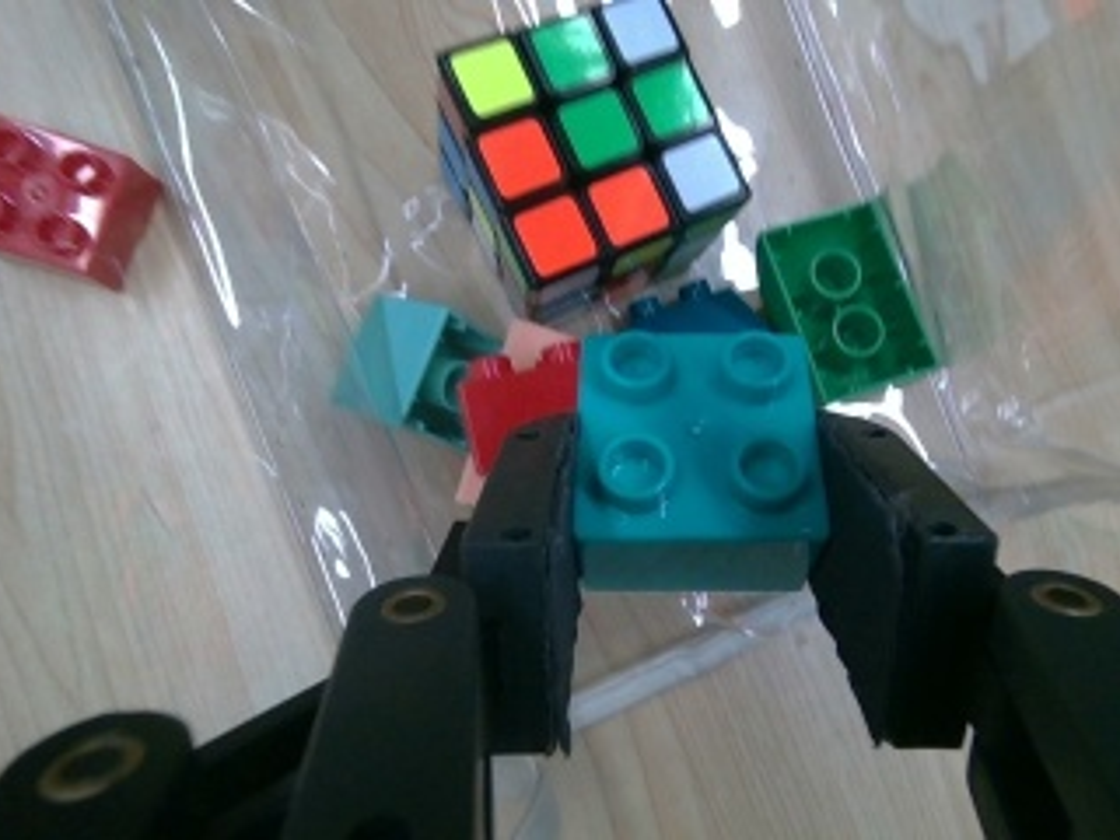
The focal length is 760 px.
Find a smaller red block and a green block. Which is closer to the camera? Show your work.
Smaller red block: pixel (509, 386), depth ≈ 15.5 cm
Green block: pixel (848, 302), depth ≈ 19.5 cm
Compare the depths: 15.5 < 19.5
Closer to the camera: smaller red block
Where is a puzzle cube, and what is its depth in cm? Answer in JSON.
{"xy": [593, 148], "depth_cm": 16.7}
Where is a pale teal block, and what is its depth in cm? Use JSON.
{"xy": [397, 362], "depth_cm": 18.6}
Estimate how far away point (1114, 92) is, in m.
0.265
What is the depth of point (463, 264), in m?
0.217
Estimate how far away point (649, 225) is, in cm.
16.8
